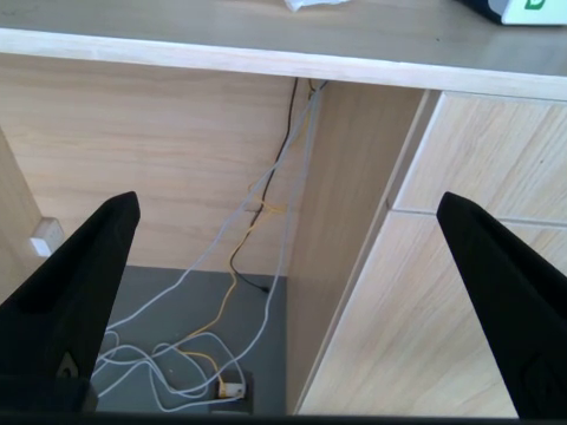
Q1. Would you say pixel 15,240 lies more than 200 cm from where the camera is?
A1. no

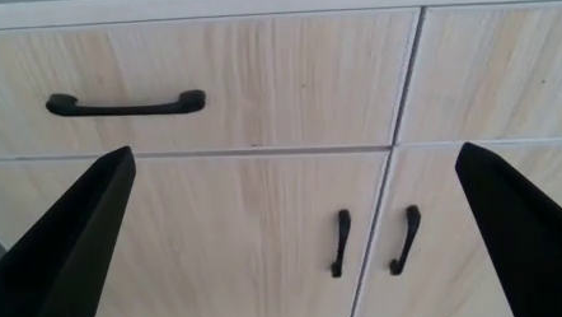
Q2. Would you say pixel 502,105 lies more than 100 cm from where the camera is?
A2. no

